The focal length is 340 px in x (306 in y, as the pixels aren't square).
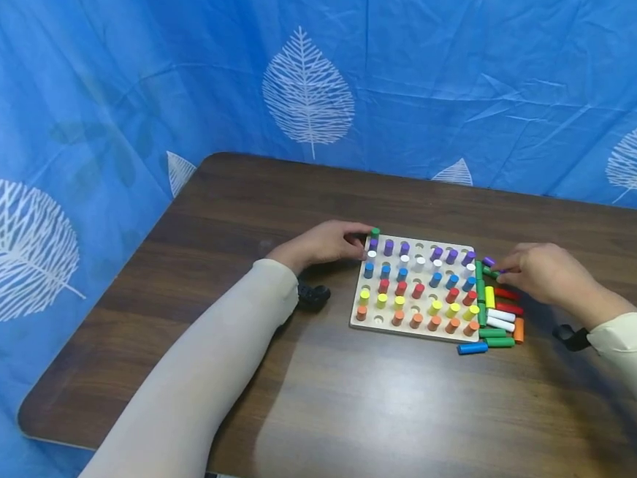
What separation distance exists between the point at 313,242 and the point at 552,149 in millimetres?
471

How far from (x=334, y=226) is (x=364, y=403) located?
11.10 inches

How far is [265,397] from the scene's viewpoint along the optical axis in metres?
0.46

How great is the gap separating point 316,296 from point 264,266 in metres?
0.10

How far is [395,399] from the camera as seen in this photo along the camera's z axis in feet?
1.44

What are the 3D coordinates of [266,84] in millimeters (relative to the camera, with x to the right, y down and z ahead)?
(-86, -291, 604)

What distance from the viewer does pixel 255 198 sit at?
68.6 centimetres

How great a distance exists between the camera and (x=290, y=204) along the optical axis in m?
0.68

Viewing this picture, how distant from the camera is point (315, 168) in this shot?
2.507 feet

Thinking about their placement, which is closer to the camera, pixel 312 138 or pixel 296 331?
pixel 296 331

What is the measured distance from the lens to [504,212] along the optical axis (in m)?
0.64

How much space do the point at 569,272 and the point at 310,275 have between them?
0.37 metres

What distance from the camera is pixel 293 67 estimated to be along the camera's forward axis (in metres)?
0.56

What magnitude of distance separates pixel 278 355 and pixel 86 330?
283mm

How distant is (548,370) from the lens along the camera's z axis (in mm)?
448

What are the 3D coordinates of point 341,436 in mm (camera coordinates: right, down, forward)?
(28, 271, 416)

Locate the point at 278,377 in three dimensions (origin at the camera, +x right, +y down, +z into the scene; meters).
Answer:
(-0.053, 0.210, 0.471)

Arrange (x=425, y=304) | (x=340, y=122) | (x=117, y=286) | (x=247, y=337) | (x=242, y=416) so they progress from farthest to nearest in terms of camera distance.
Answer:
(x=340, y=122) > (x=117, y=286) > (x=425, y=304) > (x=242, y=416) > (x=247, y=337)

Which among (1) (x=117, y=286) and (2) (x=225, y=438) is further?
(1) (x=117, y=286)

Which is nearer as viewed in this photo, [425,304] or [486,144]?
[425,304]

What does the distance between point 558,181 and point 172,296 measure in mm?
734

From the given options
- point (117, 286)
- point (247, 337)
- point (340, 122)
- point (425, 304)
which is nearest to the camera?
point (247, 337)

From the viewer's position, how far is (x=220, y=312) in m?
0.39
